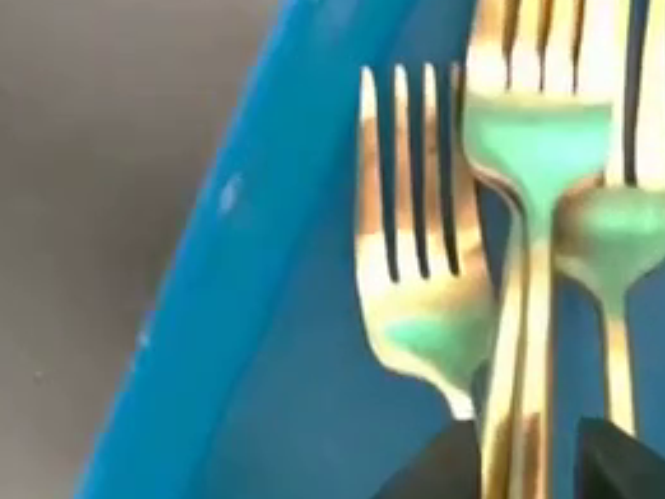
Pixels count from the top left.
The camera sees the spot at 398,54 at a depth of 14.5 centimeters.
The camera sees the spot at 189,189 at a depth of 15.1 centimeters.
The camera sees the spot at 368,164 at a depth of 14.4 centimeters.
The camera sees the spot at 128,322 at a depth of 15.6 centimeters.
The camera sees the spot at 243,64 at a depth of 14.7 centimeters.
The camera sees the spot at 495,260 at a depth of 14.2 centimeters.
